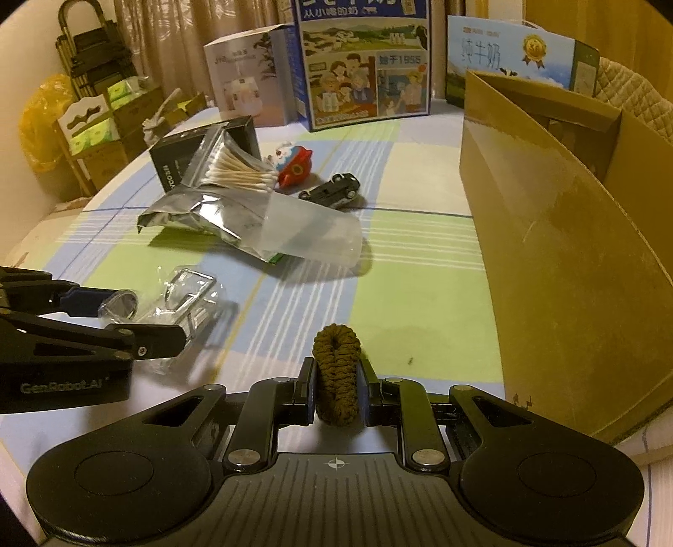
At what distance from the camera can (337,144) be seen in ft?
1.351

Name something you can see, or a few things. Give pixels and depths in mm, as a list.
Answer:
- open brown cardboard box (567, 253): 96 mm

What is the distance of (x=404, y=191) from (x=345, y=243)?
0.413 ft

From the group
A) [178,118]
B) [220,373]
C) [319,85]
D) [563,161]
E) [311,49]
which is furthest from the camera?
[178,118]

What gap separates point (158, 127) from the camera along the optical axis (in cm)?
95.9

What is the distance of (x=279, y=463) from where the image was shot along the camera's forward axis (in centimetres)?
5.5

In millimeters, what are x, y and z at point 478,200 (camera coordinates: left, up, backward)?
(-125, 79, -249)

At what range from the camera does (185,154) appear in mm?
310

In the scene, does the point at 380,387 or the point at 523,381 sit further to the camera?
the point at 523,381

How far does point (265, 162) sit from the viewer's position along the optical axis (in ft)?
1.030

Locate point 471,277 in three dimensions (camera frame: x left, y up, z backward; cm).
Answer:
(-10.4, 1.0, -22.7)

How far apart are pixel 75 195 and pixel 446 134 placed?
5.313ft

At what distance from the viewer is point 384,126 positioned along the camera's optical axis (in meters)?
0.452

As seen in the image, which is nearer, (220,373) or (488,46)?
(220,373)

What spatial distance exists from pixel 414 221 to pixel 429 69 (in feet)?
1.145

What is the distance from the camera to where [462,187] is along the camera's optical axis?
317 millimetres

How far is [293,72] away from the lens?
1.373 ft

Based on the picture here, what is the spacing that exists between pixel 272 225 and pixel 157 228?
0.630 feet
